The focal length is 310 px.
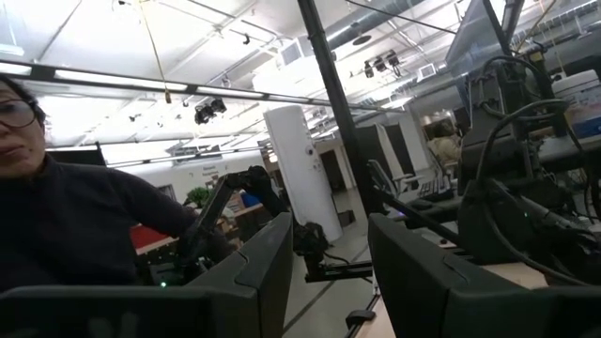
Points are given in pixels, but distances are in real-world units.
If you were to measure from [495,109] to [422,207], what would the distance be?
757mm

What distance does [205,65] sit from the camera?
12.621 ft

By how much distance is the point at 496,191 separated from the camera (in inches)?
11.86

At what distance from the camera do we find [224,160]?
5149 millimetres

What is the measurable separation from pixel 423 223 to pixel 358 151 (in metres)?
0.242

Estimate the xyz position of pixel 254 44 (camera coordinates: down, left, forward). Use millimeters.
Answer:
(-1593, 596, 3861)

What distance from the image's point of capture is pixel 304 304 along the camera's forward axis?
9.345 ft

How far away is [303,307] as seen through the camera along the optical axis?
2.785 metres

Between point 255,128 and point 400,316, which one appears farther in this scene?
point 255,128

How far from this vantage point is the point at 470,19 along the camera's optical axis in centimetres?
106.8

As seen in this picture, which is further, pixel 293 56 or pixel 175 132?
pixel 175 132

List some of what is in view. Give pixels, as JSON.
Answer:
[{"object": "person", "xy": [57, 225]}]

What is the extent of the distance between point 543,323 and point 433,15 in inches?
196.34

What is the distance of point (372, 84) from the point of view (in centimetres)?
489.6

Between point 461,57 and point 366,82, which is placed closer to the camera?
point 461,57

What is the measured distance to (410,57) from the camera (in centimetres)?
479.3

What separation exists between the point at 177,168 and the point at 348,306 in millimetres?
3579

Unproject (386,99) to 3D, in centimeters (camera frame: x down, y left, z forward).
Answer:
(-112.3, -136.1, 487.1)
